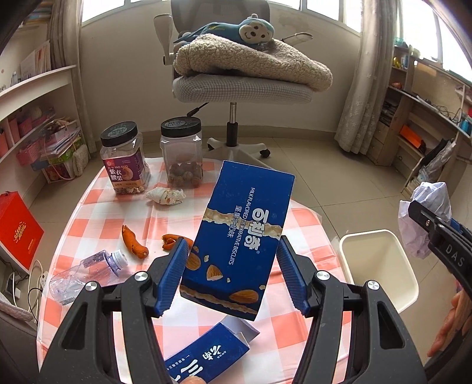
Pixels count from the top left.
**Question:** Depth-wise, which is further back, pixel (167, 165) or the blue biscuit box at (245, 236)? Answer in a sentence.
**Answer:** Depth comparison of pixel (167, 165) and the blue biscuit box at (245, 236): the farther is pixel (167, 165).

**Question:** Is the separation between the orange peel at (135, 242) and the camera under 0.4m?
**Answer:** Yes

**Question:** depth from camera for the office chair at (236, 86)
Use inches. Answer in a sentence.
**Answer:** Looking through the camera, the office chair at (236, 86) is about 16.4in away.

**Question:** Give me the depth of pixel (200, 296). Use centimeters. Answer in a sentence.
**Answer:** The range from the camera to pixel (200, 296) is 10.7cm.

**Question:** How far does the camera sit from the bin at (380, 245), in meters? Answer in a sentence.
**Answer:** The camera sees the bin at (380, 245) at a depth of 0.367m.

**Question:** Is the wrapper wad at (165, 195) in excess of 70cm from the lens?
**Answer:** No

